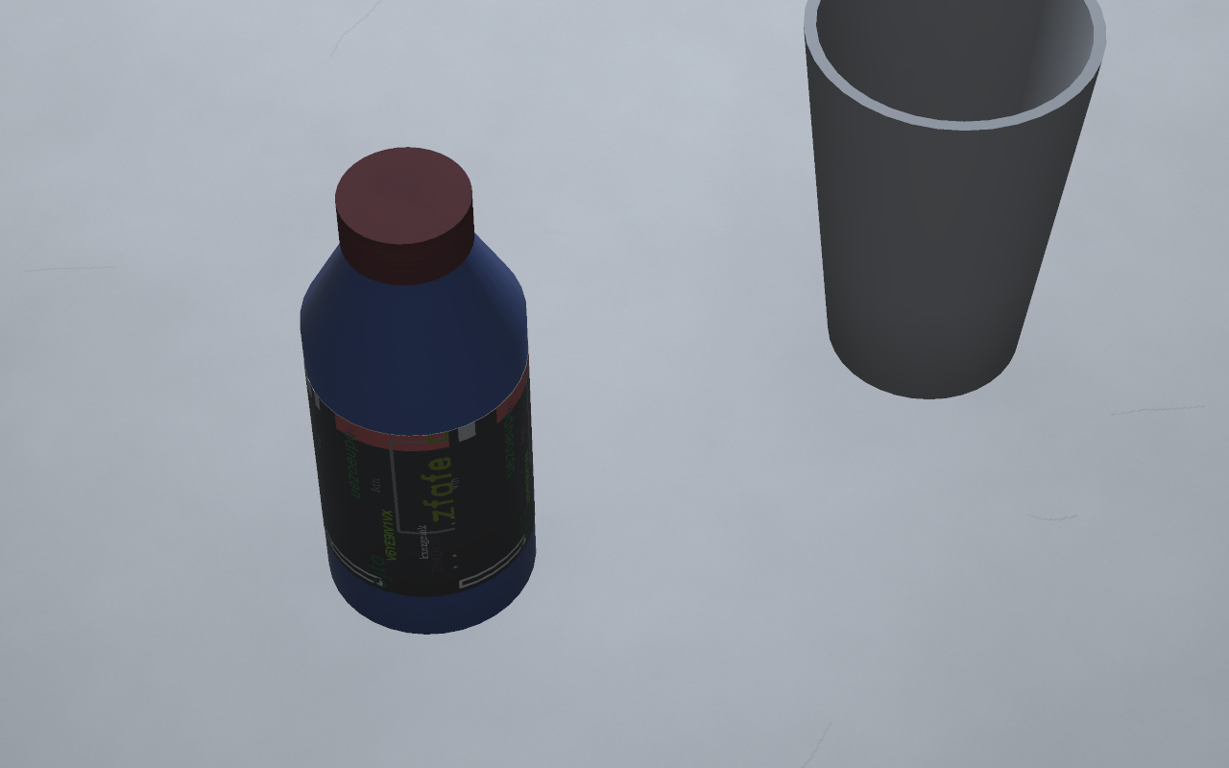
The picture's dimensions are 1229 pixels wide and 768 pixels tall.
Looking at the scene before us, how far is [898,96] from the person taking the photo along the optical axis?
2.555 ft

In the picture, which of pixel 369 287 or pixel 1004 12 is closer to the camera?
pixel 369 287

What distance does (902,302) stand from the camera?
0.758 meters

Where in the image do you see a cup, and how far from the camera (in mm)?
(941, 189), 719 mm

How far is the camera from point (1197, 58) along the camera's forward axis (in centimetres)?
87.5

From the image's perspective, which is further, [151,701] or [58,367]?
[58,367]

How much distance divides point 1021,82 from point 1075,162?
0.086 metres

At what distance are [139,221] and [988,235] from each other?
24.2cm

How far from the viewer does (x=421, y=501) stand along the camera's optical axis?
0.701 meters

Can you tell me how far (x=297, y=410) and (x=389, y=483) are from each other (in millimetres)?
97

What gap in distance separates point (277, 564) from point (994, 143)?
0.205m

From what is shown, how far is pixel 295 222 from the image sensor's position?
832 mm

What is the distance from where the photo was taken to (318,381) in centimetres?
68.6

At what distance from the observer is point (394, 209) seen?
2.163 feet

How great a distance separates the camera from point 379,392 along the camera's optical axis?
0.674 metres

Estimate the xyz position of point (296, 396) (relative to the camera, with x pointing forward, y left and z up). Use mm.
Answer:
(790, 83, -3)

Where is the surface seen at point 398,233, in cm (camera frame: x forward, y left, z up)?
(65.4, 4.7, 3.2)
